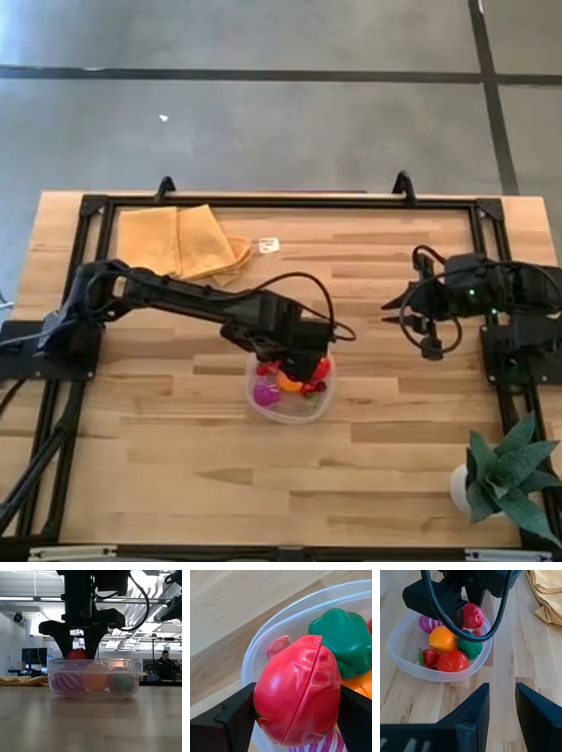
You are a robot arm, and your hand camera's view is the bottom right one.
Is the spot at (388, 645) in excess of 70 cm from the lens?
No
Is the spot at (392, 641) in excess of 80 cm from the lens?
No
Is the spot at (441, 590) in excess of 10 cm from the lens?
Yes
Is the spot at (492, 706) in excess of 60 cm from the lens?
No
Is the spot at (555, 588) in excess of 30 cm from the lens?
Yes
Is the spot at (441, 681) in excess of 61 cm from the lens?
No
